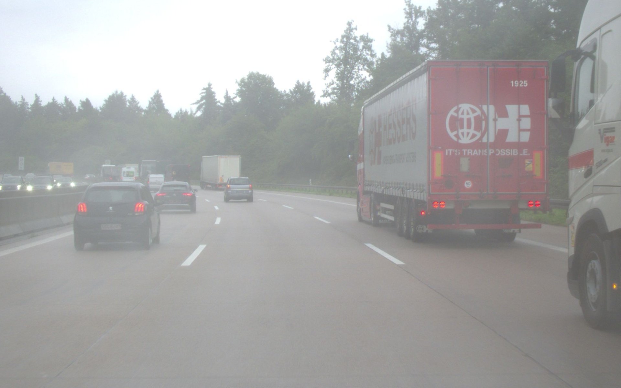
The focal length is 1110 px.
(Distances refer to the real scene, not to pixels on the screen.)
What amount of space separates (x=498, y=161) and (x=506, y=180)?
0.41 metres

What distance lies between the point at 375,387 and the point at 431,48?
1497 centimetres

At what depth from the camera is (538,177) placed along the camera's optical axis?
882 inches

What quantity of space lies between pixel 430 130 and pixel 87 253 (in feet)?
23.8

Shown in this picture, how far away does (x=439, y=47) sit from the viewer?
22.3 metres

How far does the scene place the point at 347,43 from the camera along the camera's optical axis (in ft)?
73.5

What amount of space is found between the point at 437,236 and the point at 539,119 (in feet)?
10.2

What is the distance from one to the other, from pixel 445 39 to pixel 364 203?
12.0 ft

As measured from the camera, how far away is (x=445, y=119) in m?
22.1

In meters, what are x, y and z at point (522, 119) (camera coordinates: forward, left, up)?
(22.33, -4.32, 1.42)

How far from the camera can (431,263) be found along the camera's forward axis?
22388 millimetres

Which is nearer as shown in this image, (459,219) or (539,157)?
(539,157)

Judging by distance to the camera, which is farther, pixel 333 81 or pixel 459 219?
pixel 459 219

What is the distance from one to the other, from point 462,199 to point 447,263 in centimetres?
131

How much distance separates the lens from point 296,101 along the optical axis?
22.4 metres

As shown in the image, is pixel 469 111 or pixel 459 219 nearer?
pixel 469 111

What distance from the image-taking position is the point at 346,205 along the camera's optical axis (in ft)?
74.1

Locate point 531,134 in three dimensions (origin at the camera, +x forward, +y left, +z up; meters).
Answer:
(22.36, -4.50, 1.10)

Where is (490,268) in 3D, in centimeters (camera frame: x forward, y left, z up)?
(1886, -310, -133)

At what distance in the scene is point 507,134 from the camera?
22.3 m

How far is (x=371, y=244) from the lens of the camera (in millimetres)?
22438
